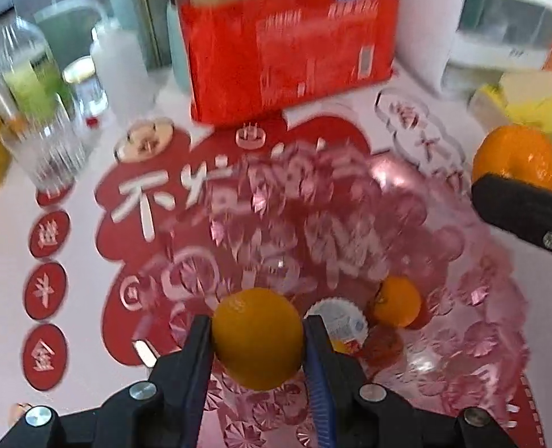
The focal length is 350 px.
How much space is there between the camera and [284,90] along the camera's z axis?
0.38 m

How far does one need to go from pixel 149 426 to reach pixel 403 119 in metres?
0.44

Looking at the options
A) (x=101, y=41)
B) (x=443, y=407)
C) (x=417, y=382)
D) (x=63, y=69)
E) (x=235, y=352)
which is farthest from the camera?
(x=63, y=69)

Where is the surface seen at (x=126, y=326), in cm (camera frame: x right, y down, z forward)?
(-12.6, 8.6, 26.9)

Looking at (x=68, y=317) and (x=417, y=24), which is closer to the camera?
(x=68, y=317)

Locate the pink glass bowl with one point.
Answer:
(470, 359)

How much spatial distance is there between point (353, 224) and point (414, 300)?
0.291 feet

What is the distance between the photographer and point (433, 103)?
440 millimetres

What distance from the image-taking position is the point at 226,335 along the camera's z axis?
0.341ft

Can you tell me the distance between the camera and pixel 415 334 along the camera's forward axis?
0.26 m

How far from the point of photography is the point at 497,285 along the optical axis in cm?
22.8

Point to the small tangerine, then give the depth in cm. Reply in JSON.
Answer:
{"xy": [396, 302], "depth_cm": 24.7}

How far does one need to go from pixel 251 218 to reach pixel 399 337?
0.15 metres

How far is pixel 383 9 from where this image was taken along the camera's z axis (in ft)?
1.17

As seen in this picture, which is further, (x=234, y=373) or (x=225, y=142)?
(x=225, y=142)

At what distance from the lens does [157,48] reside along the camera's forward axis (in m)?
0.48

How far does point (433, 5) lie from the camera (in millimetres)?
351

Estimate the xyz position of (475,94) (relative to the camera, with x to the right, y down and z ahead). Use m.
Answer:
(0.282, -0.183, 0.411)

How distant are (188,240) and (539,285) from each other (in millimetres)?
351
